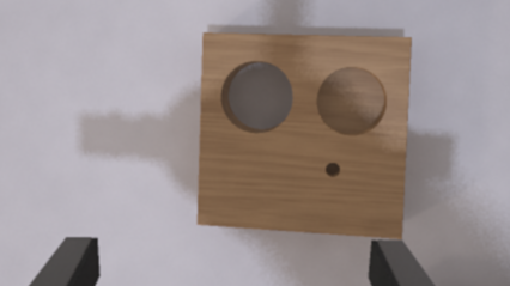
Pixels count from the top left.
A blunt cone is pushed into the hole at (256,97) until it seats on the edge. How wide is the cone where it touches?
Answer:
about 1.4 inches
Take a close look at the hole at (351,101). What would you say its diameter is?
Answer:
about 1.3 inches
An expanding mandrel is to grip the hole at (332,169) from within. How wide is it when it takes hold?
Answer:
about 0.3 inches
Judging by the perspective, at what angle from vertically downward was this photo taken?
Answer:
about 9 deg
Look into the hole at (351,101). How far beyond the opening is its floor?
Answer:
about 0.4 inches
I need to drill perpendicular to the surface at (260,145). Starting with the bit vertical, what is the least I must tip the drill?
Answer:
about 0 deg
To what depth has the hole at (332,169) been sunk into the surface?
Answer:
about 0.3 inches
